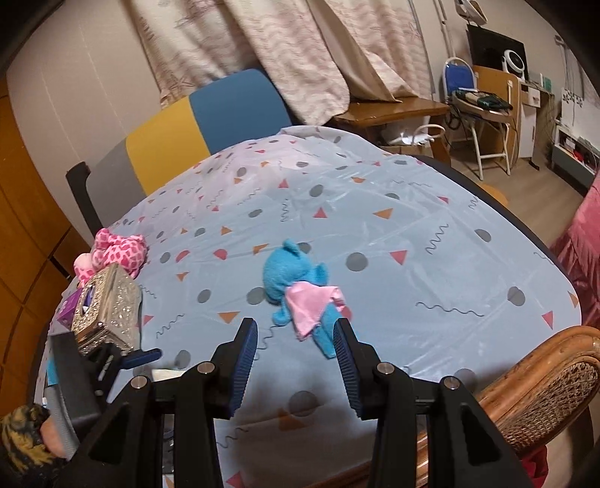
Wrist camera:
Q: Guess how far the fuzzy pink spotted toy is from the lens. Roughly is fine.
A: 412mm
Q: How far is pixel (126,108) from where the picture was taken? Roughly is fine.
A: 789mm
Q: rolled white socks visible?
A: no
